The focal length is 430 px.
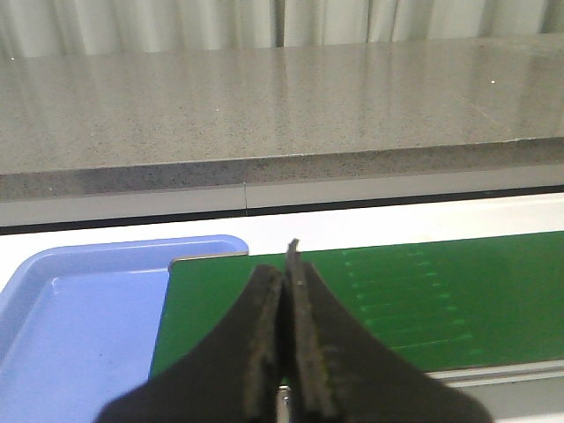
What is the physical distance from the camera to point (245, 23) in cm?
109.5

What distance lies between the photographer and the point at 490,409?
34.8 cm

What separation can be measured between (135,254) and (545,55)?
92.1cm

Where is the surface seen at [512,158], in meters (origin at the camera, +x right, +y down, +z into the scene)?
(0.318, -0.047, 0.604)

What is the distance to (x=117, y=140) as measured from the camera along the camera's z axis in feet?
2.085

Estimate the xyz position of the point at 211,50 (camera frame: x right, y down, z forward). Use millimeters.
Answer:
(-183, -360, 1106)

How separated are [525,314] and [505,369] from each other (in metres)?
0.058

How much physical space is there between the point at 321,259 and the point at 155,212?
11.24 inches

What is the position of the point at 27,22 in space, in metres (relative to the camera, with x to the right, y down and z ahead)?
(-0.615, -0.409, 1.050)

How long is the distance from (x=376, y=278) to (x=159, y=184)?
32.4 centimetres

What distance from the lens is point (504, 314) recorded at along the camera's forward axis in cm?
36.0

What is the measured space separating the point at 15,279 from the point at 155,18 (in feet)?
2.555

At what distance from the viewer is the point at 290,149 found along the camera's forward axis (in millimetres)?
595

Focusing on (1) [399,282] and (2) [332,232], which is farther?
(2) [332,232]

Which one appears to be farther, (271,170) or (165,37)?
(165,37)

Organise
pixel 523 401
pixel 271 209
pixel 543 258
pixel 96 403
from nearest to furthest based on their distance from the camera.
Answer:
pixel 523 401 < pixel 96 403 < pixel 543 258 < pixel 271 209

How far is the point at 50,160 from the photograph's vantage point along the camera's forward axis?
1.907ft

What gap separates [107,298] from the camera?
48.6cm

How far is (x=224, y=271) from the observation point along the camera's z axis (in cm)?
42.0

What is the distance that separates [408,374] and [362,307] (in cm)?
31.9

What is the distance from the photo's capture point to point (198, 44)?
1110 millimetres

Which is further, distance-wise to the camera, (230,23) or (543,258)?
(230,23)

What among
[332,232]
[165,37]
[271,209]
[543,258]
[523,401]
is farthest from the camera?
[165,37]
